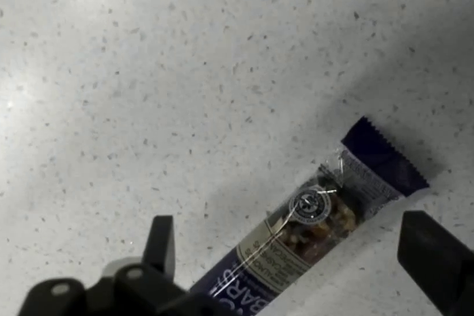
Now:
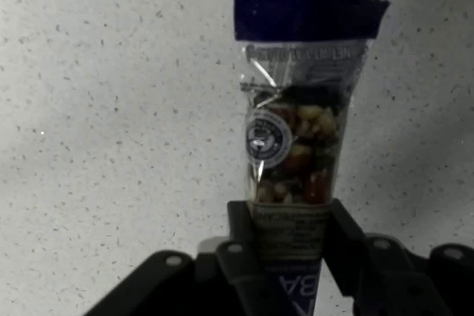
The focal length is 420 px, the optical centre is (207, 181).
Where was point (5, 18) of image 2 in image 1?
[94, 138]
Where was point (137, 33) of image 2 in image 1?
[226, 140]
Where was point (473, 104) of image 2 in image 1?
out of view
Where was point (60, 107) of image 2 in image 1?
[148, 217]
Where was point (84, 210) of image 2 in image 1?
out of view
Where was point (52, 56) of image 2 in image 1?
[140, 169]
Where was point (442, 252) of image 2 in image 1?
on the gripper
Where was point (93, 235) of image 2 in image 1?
out of view
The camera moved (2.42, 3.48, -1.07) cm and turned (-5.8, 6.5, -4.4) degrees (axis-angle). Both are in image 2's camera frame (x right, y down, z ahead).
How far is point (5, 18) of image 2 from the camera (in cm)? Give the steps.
Match in image 1: (94, 138)
Lens distortion: small
Corrected for the turn = (94, 138) rotated by (5.8, -6.5, 4.4) degrees = (44, 81)
Parallax in y = 81 - 18 = 63 px
Pixels from centre = 81 - 181 = -100 px
Depth = (focal length × move down - pixels from centre × move ahead) / parallax = (420 × 3.48 - (-100) × (-1.07)) / 63 = (1461.6 - 107) / 63 = 1354.6 / 63 = 21.5 cm
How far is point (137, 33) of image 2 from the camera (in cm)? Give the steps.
Match in image 1: (226, 140)
Lens distortion: small
Corrected for the turn = (226, 140) rotated by (5.8, -6.5, 4.4) degrees = (183, 96)
Parallax in y = 96 - 33 = 63 px
Pixels from centre = 96 - 181 = -85 px
Depth = (focal length × move down - pixels from centre × move ahead) / parallax = (420 × 3.48 - (-85) × (-1.07)) / 63 = (1461.6 - 90.95) / 63 = 1370.65 / 63 = 21.8 cm
